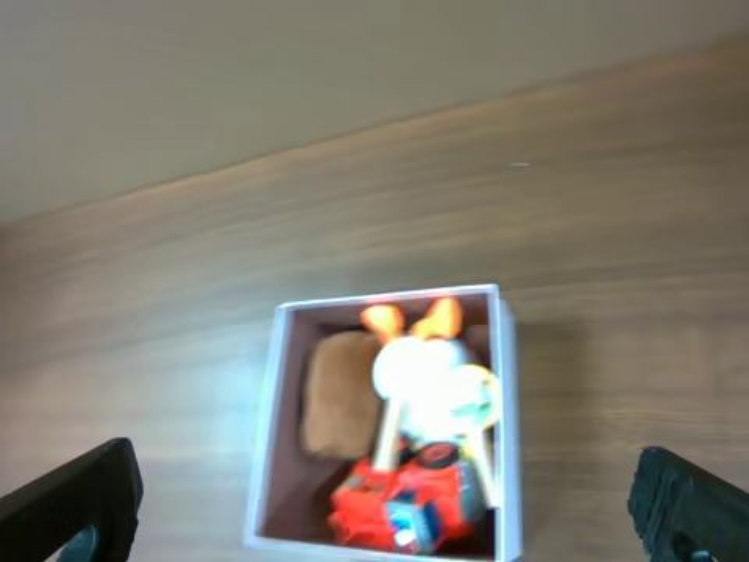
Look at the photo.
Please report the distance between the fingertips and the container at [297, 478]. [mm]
about 370 mm
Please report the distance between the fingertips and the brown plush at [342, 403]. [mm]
about 314 mm
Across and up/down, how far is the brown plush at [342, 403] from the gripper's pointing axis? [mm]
left: 43 mm, down: 184 mm
